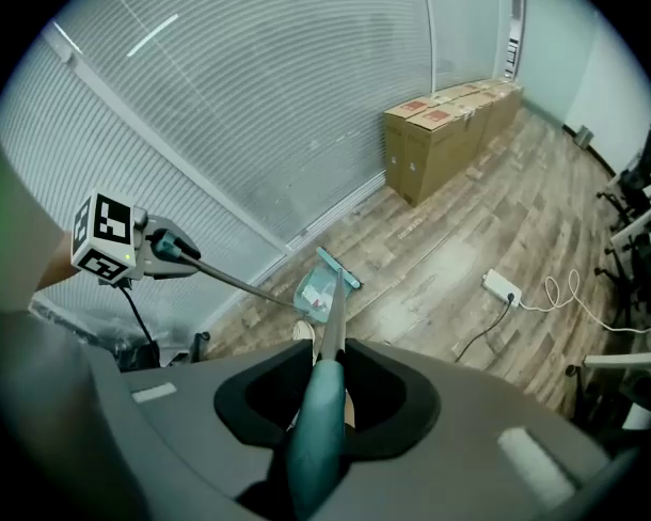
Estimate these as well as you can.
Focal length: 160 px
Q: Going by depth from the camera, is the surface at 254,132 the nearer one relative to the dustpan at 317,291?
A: yep
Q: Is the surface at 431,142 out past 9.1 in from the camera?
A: yep
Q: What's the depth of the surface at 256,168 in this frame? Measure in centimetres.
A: about 51 cm
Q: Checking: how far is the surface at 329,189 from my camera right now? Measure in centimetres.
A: about 79 cm
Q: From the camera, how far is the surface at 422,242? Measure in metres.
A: about 0.75 m
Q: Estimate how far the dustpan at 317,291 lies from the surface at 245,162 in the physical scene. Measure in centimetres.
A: about 65 cm
